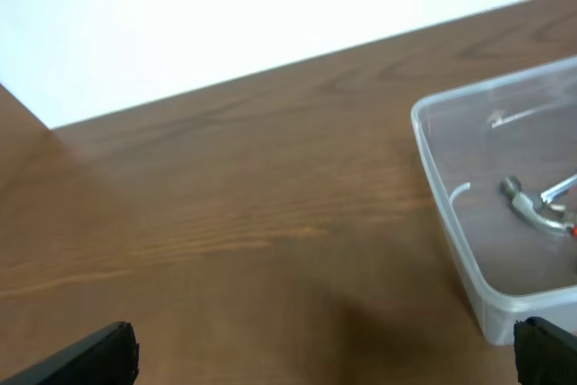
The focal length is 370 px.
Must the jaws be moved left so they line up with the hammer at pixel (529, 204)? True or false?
False.
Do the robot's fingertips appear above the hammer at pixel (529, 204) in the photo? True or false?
False.
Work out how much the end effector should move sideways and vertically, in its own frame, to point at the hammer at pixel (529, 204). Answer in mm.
Right: 162 millimetres; down: 64 millimetres.
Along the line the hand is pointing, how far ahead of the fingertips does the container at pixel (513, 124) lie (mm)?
259 millimetres.
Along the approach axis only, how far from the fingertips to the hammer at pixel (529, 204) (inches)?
8.3 inches.
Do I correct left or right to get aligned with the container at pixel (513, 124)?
Right.
